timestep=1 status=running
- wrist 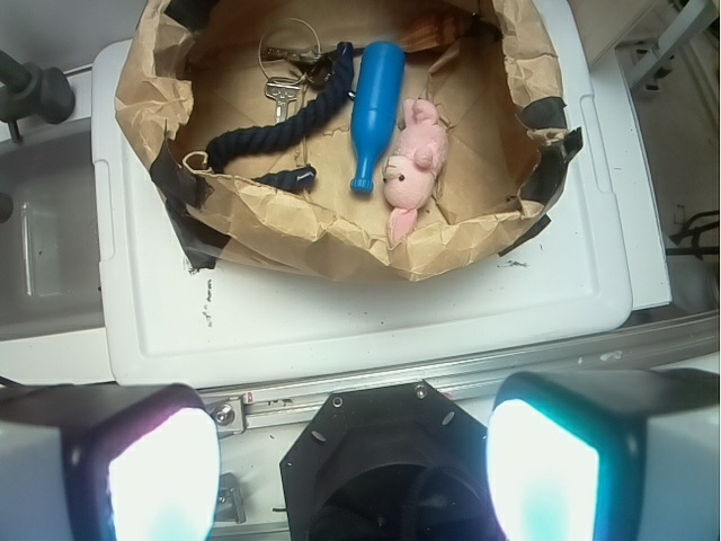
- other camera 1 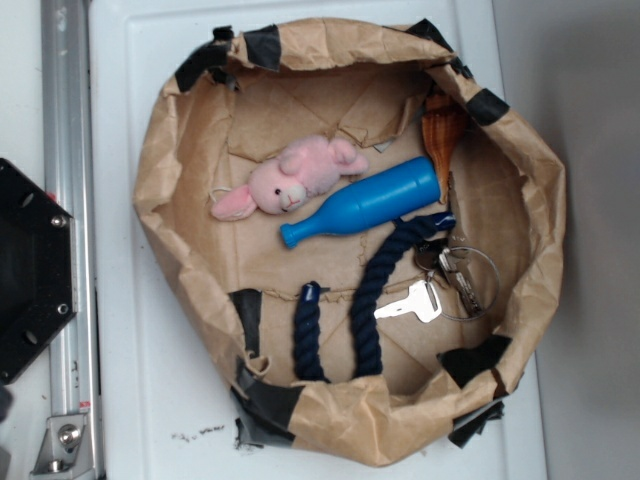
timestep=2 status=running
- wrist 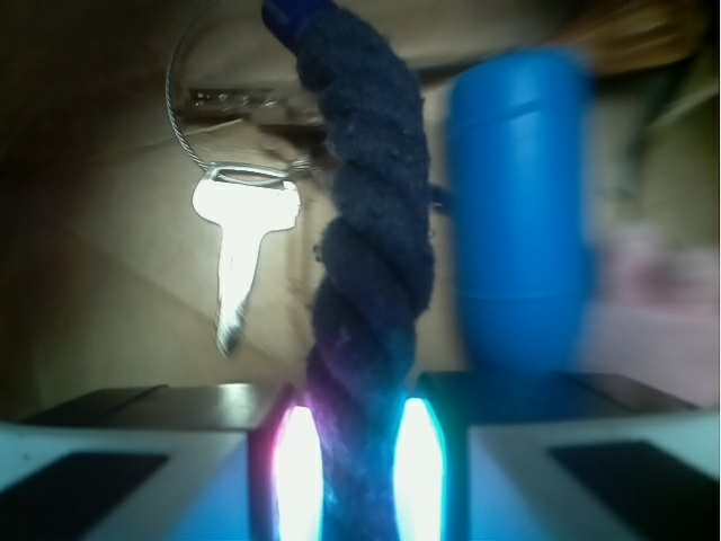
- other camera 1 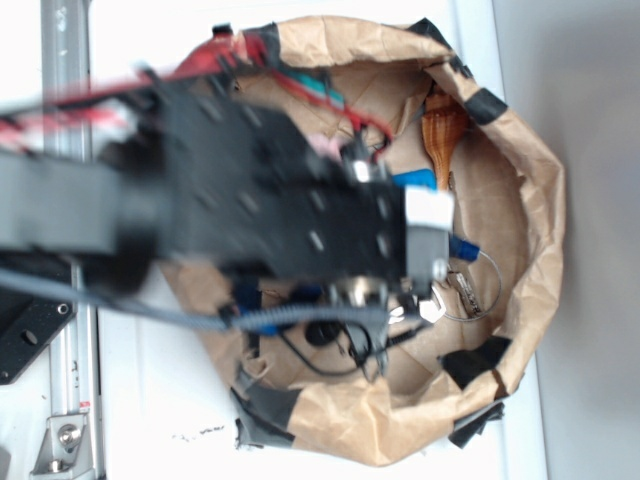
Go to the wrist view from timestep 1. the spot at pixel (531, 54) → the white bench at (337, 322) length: 8.3in
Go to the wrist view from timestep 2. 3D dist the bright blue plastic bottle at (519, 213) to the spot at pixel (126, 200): 4.6in
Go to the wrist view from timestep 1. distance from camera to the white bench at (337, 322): 11.2in
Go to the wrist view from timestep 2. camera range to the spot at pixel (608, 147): 4.2in
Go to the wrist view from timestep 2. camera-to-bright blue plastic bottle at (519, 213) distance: 3.6in
